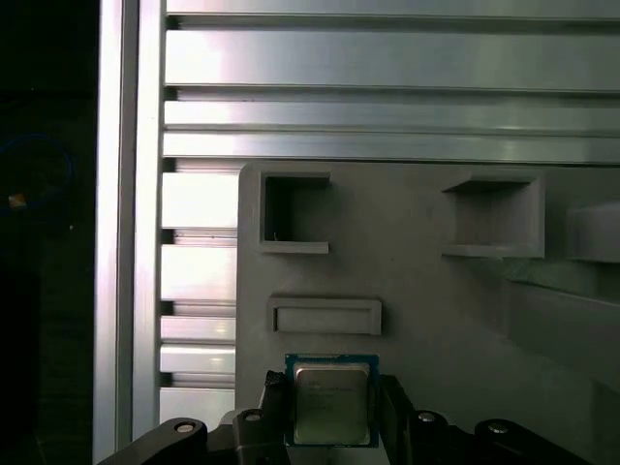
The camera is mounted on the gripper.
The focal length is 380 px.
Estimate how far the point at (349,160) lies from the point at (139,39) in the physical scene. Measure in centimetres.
roughly 13.7 cm

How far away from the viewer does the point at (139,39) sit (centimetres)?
roughly 21.5 cm

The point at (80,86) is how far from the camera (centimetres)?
roughly 107.2 cm

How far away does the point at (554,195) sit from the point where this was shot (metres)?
roughly 0.204 m

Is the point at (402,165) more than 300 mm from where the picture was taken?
no

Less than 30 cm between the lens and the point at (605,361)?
yes

